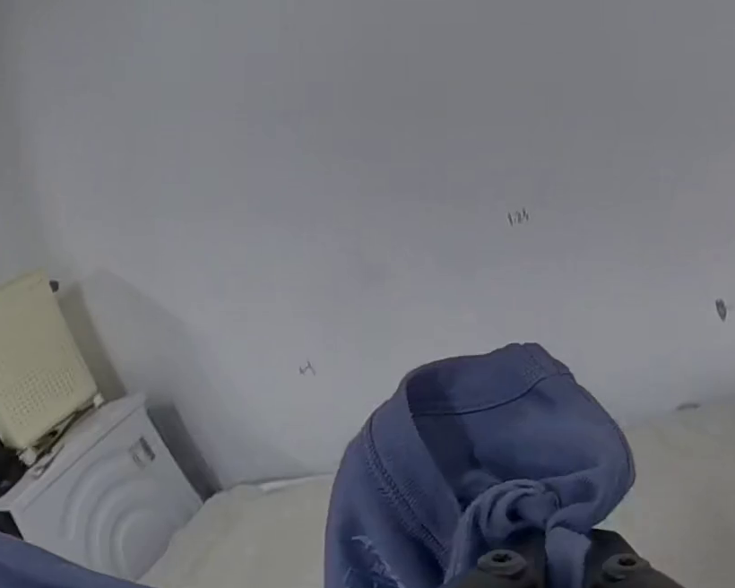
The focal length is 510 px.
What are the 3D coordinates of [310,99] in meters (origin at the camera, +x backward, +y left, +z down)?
(-1.071, 0.143, -0.411)

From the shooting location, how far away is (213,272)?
136.4cm

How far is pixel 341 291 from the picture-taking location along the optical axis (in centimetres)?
119.1

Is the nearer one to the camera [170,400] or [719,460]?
[719,460]

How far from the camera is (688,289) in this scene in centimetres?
82.5

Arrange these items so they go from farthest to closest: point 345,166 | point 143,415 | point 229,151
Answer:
point 143,415
point 229,151
point 345,166

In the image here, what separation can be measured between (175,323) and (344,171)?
761 millimetres

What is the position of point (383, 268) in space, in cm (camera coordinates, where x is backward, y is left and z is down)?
(-111.9, -3.3, -5.5)

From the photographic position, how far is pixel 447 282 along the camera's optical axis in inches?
41.66

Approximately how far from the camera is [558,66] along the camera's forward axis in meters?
0.82

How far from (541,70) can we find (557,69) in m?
0.03

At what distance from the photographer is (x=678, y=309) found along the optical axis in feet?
2.78

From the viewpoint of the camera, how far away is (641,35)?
72.7 centimetres

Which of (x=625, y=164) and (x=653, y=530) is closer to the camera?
(x=653, y=530)

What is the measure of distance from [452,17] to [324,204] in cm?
47.5

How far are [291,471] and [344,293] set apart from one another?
0.64 meters

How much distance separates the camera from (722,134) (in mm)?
710

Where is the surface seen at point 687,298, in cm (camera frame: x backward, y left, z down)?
(-83.2, -60.2, 0.6)

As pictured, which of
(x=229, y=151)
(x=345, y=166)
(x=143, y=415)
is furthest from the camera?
(x=143, y=415)

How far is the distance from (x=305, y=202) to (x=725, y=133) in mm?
880

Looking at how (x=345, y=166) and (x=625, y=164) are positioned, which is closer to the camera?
(x=625, y=164)

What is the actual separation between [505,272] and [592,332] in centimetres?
21.7

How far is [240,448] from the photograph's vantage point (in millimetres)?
1582
